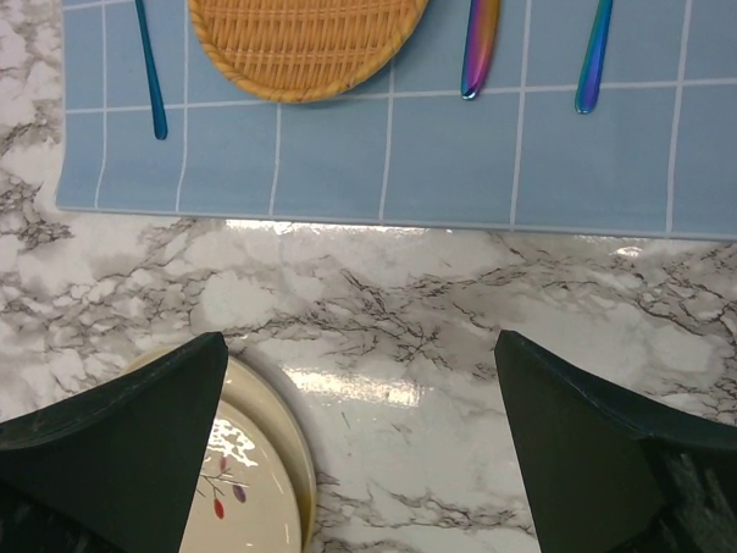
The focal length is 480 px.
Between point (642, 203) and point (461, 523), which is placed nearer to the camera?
point (642, 203)

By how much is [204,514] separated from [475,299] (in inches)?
10.52

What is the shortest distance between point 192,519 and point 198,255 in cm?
20.7

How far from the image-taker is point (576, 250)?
0.917ft

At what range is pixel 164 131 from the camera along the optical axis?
0.373 meters

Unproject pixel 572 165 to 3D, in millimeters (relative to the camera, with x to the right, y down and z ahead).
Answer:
(118, -64, 274)

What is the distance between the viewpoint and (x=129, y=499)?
0.093 metres

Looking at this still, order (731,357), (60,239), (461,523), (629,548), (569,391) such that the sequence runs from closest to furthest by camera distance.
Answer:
(629,548) → (569,391) → (731,357) → (461,523) → (60,239)

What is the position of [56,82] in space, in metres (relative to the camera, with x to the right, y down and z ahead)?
(-0.267, -0.166, 0.412)

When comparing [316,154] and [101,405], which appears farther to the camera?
[316,154]

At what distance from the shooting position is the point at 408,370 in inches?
12.69

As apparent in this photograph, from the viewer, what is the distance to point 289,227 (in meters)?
0.345

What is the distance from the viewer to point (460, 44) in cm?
29.2

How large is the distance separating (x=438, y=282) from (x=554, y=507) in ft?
0.707

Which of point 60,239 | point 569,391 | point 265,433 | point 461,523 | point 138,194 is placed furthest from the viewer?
point 60,239

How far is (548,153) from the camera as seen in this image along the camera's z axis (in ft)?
0.914

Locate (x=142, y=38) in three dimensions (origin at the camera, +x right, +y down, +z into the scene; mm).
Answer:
(-175, -184, 372)

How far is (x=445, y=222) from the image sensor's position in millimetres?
301

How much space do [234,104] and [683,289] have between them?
31.7cm

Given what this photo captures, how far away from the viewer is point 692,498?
5.5 cm

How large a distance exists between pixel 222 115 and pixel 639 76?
10.81 inches

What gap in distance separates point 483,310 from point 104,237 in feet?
1.048

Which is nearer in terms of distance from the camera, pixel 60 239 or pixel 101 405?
pixel 101 405
